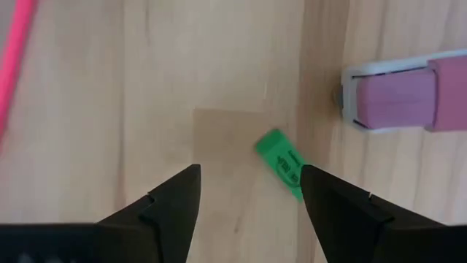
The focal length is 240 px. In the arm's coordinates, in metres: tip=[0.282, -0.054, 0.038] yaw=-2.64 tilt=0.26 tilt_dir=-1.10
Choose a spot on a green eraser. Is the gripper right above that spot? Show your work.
Green eraser: at (281, 162)
Going straight down, the gripper lands at: (246, 153)
Gap right in the image ~ 0.022 m
Gap up in the image ~ -0.005 m
Image right, in the arm's axes = (cos(yaw), sin(yaw)) = (cos(-2.64), sin(-2.64)) = (-0.877, -0.481)
Image up, in the arm's axes = (-sin(yaw), cos(yaw)) = (0.481, -0.877)
Move = gap right * image right + gap up * image up = 0.022 * (-0.877, -0.481) + (-0.005) * (0.481, -0.877) = (-0.022, -0.006) m
Goal = tip + move = (0.282, -0.054) + (-0.022, -0.006) = (0.260, -0.060) m
Length of the move = sqrt((-0.022)**2 + (-0.006)**2) = 0.023 m
Lined up (within 0.02 m)? 0.023 >= 0.02, so no
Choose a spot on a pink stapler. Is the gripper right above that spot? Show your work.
Pink stapler: at (408, 92)
Going straight down, the gripper lands at: (246, 153)
Gap right in the image ~ 0.071 m
Gap up in the image ~ 0.038 m
Image right, in the arm's axes = (cos(yaw), sin(yaw)) = (cos(-2.64), sin(-2.64)) = (-0.877, -0.481)
Image up, in the arm's axes = (-sin(yaw), cos(yaw)) = (0.481, -0.877)
Move = gap right * image right + gap up * image up = 0.071 * (-0.877, -0.481) + 0.038 * (0.481, -0.877) = (-0.044, -0.067) m
Goal = tip + move = (0.282, -0.054) + (-0.044, -0.067) = (0.238, -0.121) m
Length of the move = sqrt((-0.044)**2 + (-0.067)**2) = 0.080 m
Lined up (within 0.02 m)? 0.080 >= 0.02, so no
